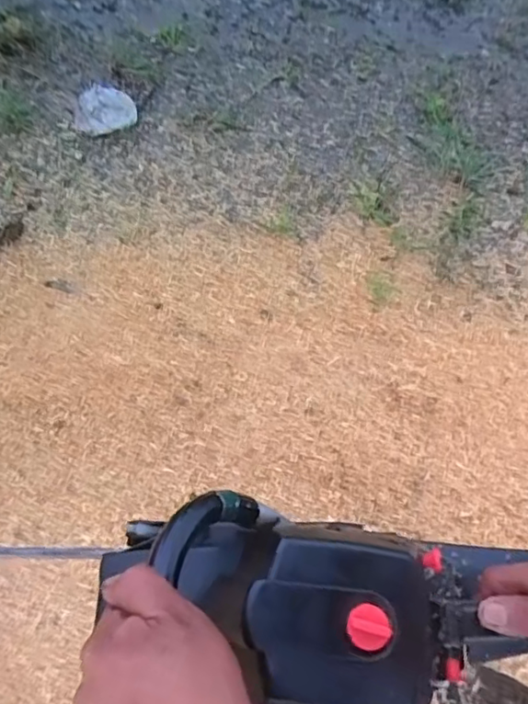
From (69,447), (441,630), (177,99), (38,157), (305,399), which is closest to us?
(441,630)

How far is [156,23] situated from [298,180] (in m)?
0.601

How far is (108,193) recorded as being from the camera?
3.728 feet

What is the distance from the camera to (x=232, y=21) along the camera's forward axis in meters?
1.443

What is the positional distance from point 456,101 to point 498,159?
20.1 cm

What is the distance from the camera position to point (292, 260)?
3.673 feet

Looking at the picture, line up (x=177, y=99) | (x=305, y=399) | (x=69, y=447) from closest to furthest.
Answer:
(x=69, y=447)
(x=305, y=399)
(x=177, y=99)

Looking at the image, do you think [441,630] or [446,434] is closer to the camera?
[441,630]

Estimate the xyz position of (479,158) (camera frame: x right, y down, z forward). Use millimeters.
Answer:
(523, -470, 1343)

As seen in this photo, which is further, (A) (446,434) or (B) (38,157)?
(B) (38,157)

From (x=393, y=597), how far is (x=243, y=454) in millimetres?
553

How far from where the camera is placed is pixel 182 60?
134.9cm

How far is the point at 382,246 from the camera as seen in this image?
115.8 centimetres

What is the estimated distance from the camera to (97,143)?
119.5 cm

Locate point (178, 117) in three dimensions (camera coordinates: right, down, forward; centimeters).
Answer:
(-19.2, -53.0, 124.8)

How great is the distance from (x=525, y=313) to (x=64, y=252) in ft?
3.164

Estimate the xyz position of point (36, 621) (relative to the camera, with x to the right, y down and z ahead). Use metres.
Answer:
(-0.318, 0.377, 0.774)

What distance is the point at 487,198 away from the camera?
51.33 inches

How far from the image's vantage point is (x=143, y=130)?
1.217m

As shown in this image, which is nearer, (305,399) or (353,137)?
(305,399)

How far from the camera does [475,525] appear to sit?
93.5cm

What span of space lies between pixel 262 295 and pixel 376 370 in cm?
26.0

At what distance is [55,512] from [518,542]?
2.489 feet
